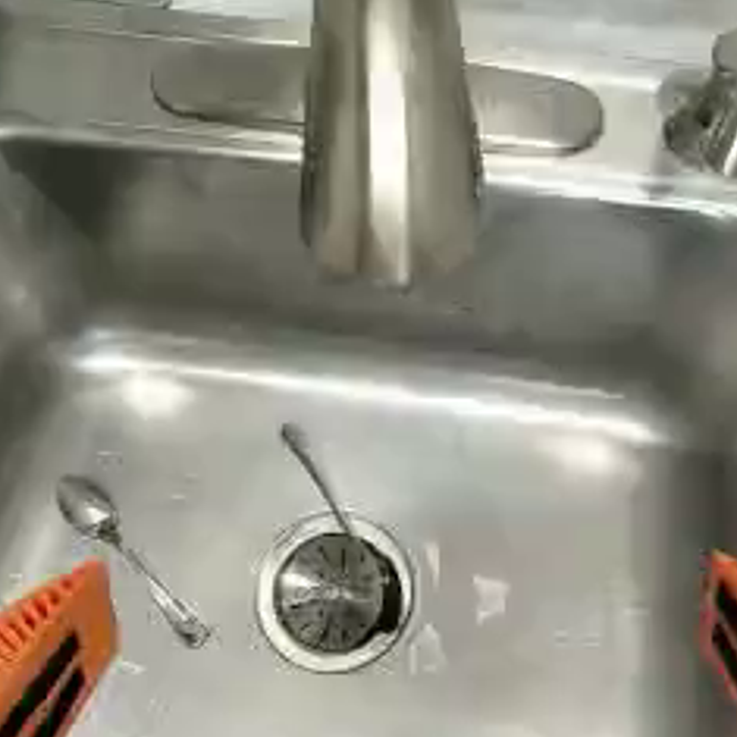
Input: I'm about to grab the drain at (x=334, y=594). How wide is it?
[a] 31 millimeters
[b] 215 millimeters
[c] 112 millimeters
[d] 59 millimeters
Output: [c] 112 millimeters
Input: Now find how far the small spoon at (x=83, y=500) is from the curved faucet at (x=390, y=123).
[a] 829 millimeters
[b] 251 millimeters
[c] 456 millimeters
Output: [c] 456 millimeters
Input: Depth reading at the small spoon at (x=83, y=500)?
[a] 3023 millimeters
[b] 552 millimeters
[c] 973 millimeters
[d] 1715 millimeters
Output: [b] 552 millimeters
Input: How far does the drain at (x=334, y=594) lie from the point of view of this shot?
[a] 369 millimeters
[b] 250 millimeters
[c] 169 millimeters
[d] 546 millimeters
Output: [d] 546 millimeters
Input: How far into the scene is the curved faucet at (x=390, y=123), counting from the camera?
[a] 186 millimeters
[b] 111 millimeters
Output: [a] 186 millimeters
